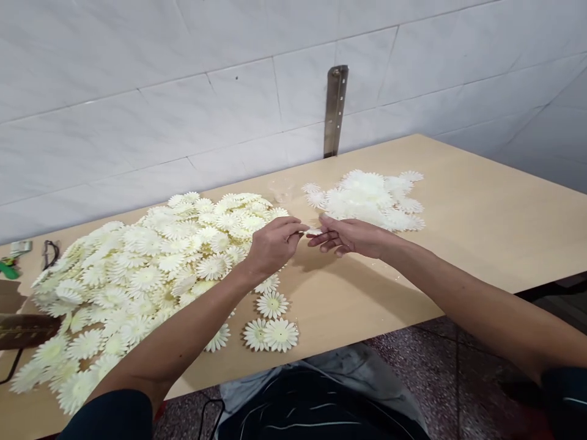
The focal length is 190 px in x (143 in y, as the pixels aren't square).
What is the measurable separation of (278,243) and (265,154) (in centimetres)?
47.0

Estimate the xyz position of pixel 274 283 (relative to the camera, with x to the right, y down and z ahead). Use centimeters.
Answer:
(-3.9, 17.0, 37.9)

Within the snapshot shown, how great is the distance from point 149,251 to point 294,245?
0.938 feet

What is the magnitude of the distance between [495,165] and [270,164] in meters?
0.633

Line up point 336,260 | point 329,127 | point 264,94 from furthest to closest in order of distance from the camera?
point 329,127 > point 264,94 > point 336,260

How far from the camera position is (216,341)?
0.311 metres

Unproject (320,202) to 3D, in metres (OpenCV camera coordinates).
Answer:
(0.068, -0.063, 0.527)

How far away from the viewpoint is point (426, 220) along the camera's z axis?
0.479 meters

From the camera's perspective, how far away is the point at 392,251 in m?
0.308

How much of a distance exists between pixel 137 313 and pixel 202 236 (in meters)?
0.231

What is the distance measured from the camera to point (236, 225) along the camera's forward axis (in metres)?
0.445

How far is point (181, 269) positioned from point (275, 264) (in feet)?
0.620

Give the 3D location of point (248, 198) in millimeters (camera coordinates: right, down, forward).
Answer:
(-124, -77, 508)

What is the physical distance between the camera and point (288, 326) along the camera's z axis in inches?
12.65

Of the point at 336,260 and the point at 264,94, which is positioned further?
the point at 264,94

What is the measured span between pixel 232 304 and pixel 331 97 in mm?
698

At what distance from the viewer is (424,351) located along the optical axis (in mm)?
914

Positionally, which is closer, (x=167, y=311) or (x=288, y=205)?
(x=167, y=311)

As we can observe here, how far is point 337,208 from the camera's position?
484mm

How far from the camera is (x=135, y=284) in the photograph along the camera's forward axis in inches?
12.48

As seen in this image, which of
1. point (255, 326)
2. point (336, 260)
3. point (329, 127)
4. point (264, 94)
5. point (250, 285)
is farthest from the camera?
point (329, 127)

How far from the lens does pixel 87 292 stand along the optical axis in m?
0.334

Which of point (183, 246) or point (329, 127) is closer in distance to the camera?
point (183, 246)
